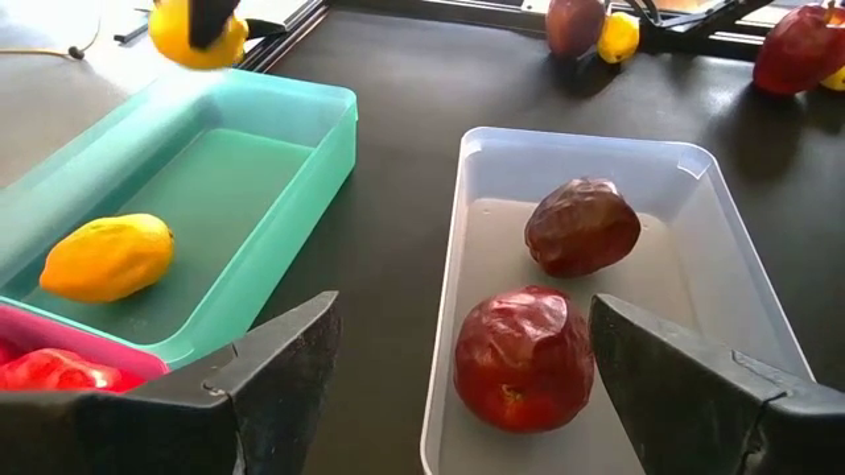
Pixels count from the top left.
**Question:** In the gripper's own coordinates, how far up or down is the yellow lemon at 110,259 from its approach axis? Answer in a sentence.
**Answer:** In the gripper frame, the vertical correction needed to align with the yellow lemon at 110,259 is 47 millimeters down.

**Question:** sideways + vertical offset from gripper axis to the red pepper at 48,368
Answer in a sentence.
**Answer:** Relative to where the gripper currently aims, the red pepper at 48,368 lies 186 millimeters to the left and 67 millimeters down.

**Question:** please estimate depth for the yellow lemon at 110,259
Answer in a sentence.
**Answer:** The range from the camera to the yellow lemon at 110,259 is 271 millimeters.

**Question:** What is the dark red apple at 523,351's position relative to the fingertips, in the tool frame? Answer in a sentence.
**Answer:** The displacement from the fingertips to the dark red apple at 523,351 in the end-effector frame is 34 millimeters to the right, 58 millimeters down and 70 millimeters forward.

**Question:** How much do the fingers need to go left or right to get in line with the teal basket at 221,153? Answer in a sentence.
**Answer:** With respect to the gripper tips, the lateral displacement of the teal basket at 221,153 is 206 millimeters to the left.

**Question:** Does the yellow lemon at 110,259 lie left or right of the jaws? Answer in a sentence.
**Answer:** In this image, the yellow lemon at 110,259 sits on the gripper's left.

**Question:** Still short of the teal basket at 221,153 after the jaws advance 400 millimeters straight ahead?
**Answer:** nope

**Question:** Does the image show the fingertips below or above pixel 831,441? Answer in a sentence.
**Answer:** In the image, the fingertips are above pixel 831,441.

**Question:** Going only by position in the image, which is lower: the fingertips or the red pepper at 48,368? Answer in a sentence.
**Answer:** The red pepper at 48,368 is lower in the image.

